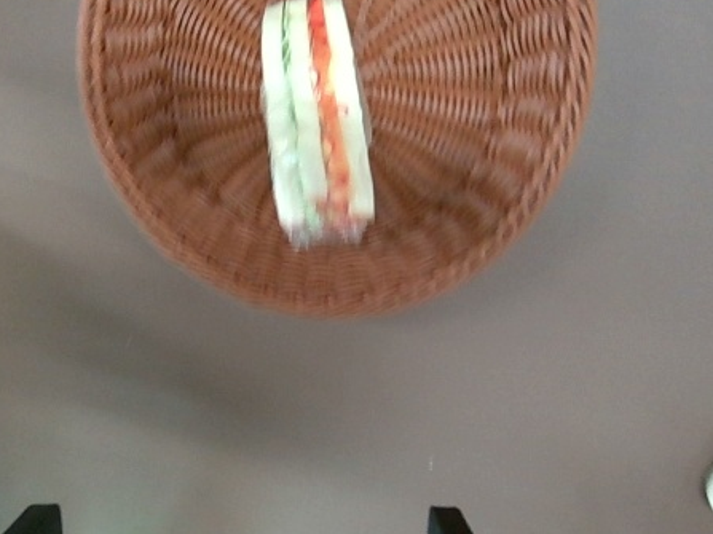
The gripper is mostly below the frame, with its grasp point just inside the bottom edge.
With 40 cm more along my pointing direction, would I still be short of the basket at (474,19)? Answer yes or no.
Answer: No
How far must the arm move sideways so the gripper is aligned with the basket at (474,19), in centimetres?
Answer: Right: 12.0 cm
